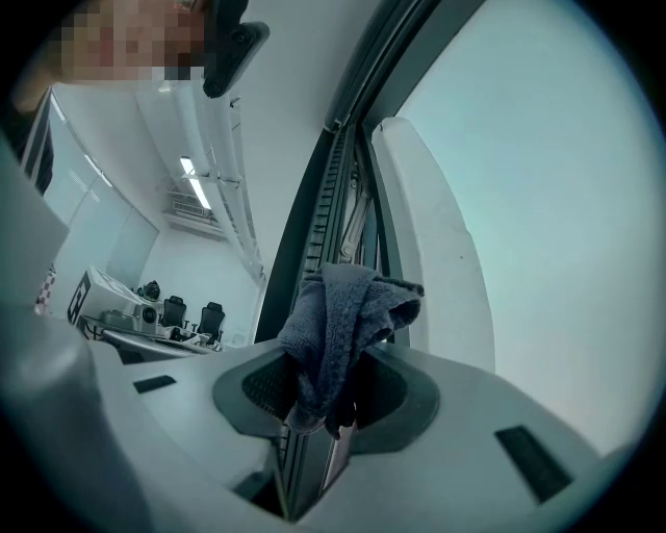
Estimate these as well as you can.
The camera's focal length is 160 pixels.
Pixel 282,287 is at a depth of 162mm.
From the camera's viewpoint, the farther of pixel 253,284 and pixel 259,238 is pixel 253,284.
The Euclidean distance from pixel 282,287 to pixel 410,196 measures 207mm.
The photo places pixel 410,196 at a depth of 201mm.
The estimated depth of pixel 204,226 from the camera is 3001mm.
